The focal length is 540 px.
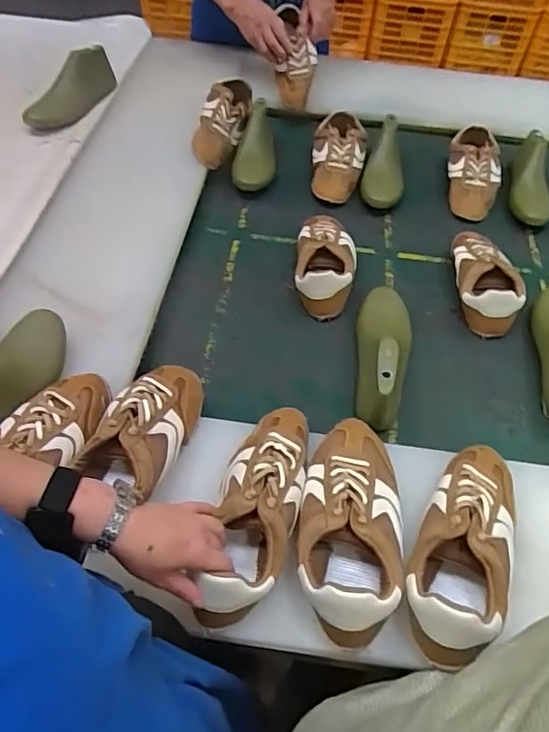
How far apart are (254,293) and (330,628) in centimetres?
53.0

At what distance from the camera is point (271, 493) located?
21.34 inches

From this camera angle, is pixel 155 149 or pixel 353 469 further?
pixel 155 149

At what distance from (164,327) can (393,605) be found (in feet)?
1.690

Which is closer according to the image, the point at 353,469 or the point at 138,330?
the point at 353,469

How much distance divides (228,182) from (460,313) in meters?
0.493

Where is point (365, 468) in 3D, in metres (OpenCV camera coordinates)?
(0.103, 0.115, 0.612)

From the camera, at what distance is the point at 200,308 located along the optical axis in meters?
0.852

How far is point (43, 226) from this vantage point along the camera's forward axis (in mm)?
879

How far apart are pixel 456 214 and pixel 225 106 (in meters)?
0.490

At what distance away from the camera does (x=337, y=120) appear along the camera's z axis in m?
1.078

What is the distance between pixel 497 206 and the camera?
105.2 centimetres

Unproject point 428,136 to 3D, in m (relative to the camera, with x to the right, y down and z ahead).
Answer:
(0.337, -0.502, 1.182)

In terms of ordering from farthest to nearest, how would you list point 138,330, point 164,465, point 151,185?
point 151,185, point 138,330, point 164,465

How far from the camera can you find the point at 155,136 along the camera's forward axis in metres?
1.032

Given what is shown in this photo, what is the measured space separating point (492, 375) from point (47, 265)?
27.59 inches

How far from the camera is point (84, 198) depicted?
0.938 m

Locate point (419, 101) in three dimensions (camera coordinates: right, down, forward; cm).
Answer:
(33.0, -60.3, 123.2)

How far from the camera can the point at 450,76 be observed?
123.5 cm

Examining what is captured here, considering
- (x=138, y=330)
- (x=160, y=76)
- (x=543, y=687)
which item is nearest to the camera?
(x=543, y=687)

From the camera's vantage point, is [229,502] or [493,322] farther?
[493,322]

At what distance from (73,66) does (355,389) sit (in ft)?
2.844

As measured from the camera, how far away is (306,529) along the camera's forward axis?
0.537 m
